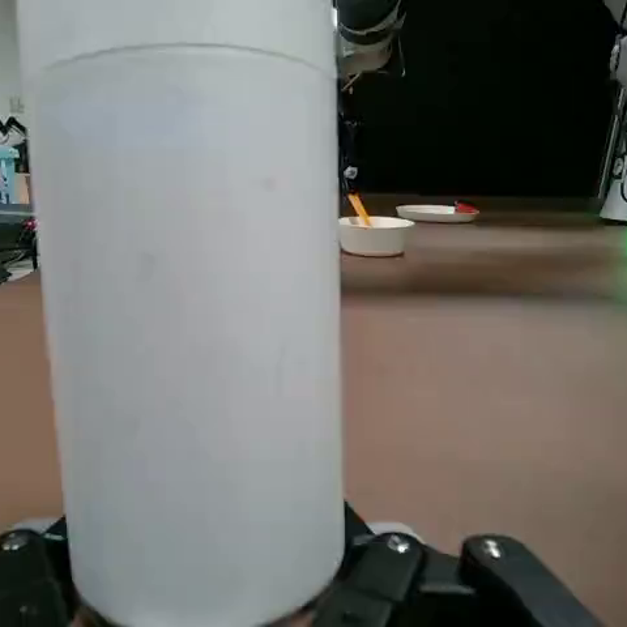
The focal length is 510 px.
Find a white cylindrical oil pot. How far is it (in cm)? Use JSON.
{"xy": [191, 340], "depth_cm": 8.0}
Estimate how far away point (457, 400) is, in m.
0.331
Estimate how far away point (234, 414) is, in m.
0.083
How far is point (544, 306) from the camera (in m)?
0.524
